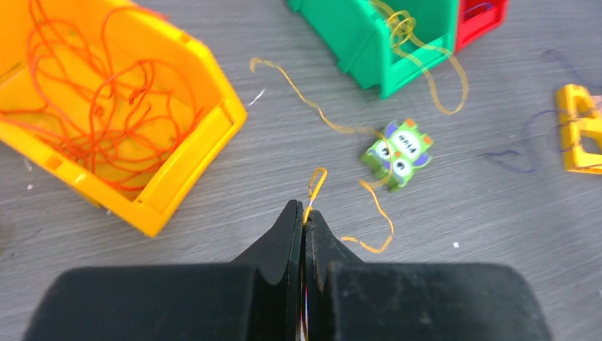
For the point at x=213, y=178 and the point at x=294, y=216, which is farther from the camera? Tell me briefly.
Farther: the point at x=213, y=178

Which is nearer in depth, the point at x=223, y=127 or the point at x=542, y=24? Tell me briefly.
The closer one is the point at x=223, y=127.

What's the depth to the point at x=587, y=326? Round it. Tell me briefly.
About 32 centimeters from the camera.

What depth does the camera see the point at x=347, y=51 at? Round it. Tell me briefly.
Roughly 34 centimeters.

Estimate how far from the lens the point at x=4, y=273 is. Round it. Tell me briefly.
I'd say 22 centimeters.

The point at x=587, y=326 from the point at x=294, y=216, distance? Round it. Tell me briefly.
~38 centimeters

